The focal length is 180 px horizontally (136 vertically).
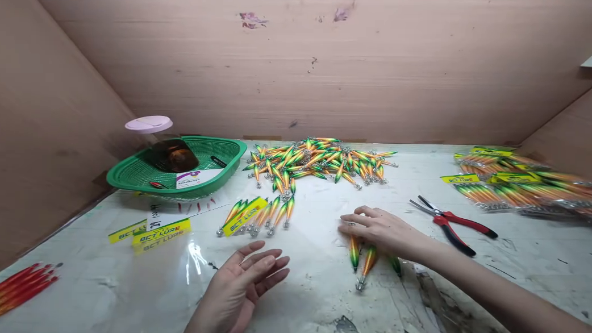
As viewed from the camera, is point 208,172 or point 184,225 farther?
point 208,172

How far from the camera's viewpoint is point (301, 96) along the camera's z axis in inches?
17.52

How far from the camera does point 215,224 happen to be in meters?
0.397

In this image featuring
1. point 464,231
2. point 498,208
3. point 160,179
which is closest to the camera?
point 464,231

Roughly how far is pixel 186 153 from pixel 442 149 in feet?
2.683

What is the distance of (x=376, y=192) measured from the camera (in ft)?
1.505

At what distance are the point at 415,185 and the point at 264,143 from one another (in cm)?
48.0

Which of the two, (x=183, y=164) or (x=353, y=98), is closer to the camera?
(x=353, y=98)

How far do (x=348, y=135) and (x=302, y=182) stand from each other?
244 millimetres

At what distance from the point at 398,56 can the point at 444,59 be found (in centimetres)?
10.2

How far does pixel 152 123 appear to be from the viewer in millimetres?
418

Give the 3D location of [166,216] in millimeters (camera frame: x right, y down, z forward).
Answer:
(-286, 146, 422)

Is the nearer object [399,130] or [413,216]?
[413,216]

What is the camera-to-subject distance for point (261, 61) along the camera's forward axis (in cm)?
38.5

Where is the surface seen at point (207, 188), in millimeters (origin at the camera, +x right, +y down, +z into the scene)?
(-202, 66, 429)

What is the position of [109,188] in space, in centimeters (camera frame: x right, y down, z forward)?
(-48.4, 7.4, 49.6)

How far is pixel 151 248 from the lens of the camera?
1.187 ft

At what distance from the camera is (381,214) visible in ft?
1.049

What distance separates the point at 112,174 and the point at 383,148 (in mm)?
736

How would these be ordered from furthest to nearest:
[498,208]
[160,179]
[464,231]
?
[160,179], [498,208], [464,231]

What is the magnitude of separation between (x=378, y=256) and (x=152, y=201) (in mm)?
534

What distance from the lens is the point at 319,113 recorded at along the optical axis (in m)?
0.484

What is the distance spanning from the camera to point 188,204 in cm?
44.9
